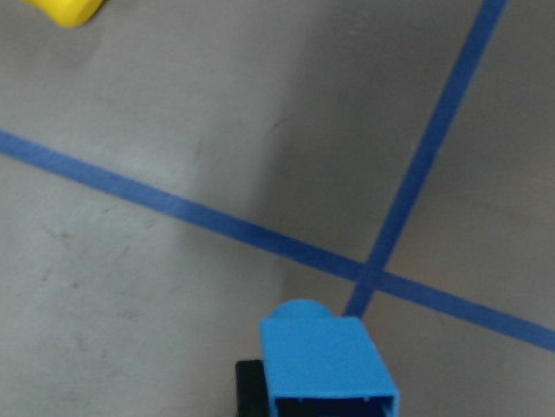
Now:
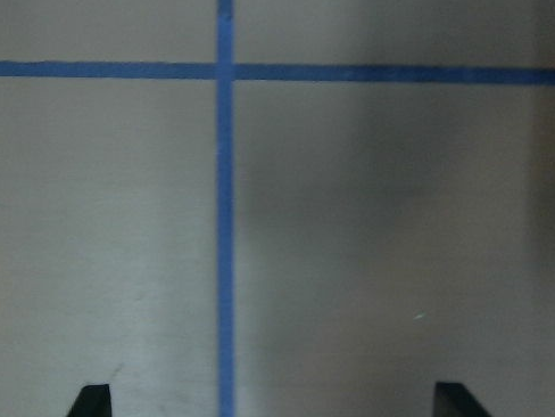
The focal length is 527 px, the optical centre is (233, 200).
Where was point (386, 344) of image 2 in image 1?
out of view
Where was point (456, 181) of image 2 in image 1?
out of view
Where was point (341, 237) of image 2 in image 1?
out of view
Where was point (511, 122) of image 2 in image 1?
out of view
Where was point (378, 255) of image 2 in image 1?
out of view
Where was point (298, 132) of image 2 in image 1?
out of view
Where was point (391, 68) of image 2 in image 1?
out of view
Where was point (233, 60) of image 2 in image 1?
out of view
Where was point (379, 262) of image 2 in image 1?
out of view
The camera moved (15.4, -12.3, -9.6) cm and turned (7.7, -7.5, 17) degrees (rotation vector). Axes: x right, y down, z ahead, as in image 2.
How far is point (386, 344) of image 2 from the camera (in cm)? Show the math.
Same point in image 1: out of view, so can't triangulate
Estimated depth ≈ 32.3 cm
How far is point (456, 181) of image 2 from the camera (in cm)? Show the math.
Same point in image 1: out of view, so can't triangulate
Estimated depth ≈ 31.6 cm
